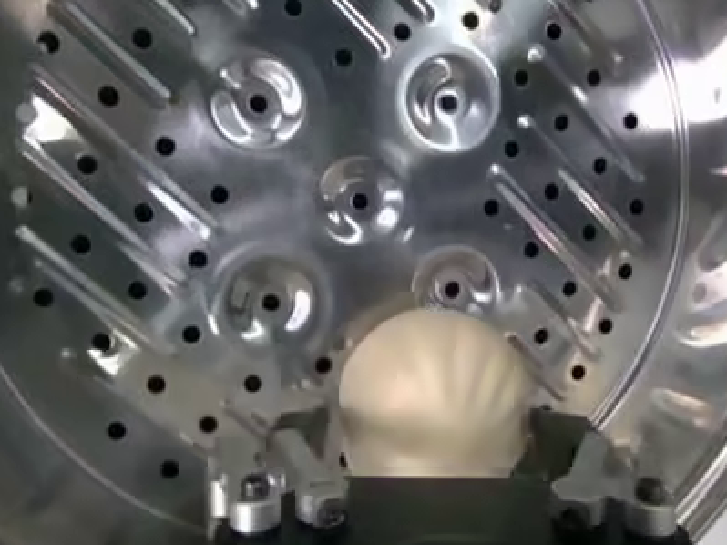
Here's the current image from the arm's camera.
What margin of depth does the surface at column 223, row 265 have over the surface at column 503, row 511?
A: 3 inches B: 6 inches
A
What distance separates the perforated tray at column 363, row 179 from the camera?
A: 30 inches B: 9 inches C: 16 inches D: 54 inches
B
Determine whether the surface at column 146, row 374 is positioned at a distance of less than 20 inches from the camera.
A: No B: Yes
B
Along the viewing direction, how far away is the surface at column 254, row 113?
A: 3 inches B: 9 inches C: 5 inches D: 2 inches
B
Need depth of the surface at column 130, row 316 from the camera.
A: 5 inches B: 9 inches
B
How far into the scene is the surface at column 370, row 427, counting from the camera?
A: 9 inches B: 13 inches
A
